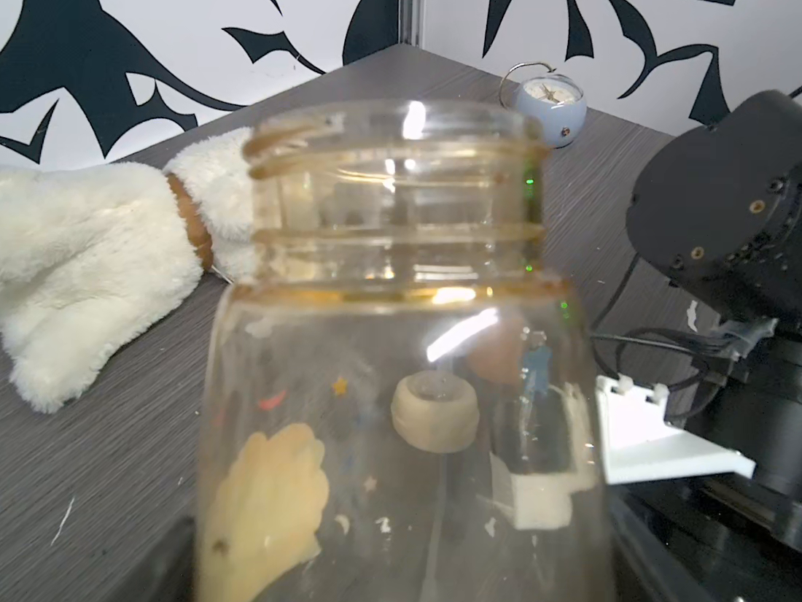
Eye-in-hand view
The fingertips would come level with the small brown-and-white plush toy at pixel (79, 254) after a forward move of two hundred thirteen millimetres.
